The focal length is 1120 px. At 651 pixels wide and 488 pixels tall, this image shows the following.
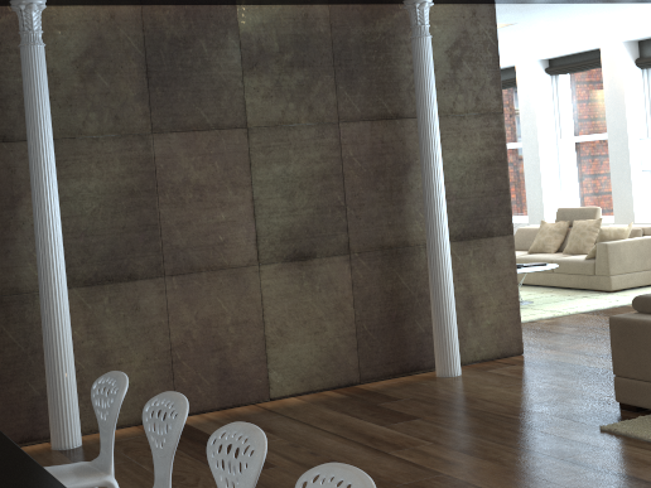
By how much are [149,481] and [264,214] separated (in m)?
2.48

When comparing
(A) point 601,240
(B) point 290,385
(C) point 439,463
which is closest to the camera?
(C) point 439,463

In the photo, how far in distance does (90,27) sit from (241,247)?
188 centimetres

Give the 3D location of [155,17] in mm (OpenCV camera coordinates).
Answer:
(-1189, -1592, 7790)

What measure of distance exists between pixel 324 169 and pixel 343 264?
0.73 meters

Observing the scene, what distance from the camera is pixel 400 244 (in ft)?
28.6

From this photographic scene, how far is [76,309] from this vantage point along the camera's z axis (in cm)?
759

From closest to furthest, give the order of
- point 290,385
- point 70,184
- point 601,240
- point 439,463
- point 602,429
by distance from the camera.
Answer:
point 439,463 < point 602,429 < point 70,184 < point 290,385 < point 601,240

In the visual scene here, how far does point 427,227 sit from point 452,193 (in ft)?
1.70

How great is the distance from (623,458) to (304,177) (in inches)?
133

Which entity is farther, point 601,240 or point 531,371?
point 601,240

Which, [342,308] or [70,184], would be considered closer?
[70,184]

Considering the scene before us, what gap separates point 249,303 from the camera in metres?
8.15

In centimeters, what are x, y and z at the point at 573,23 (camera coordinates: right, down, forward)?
(262, -233, 1170)

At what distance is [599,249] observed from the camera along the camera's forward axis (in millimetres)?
12662

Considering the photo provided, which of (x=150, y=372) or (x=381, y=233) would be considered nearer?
(x=150, y=372)

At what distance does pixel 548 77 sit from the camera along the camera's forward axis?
1585 centimetres

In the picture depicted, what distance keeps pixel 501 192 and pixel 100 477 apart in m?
5.19

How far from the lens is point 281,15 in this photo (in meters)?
8.23

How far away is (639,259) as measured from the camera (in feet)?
41.9

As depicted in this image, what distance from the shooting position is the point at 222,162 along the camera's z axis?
316 inches

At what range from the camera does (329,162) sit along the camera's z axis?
8.42 meters

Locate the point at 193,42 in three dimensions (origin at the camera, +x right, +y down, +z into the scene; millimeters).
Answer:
(-939, -1437, 7918)
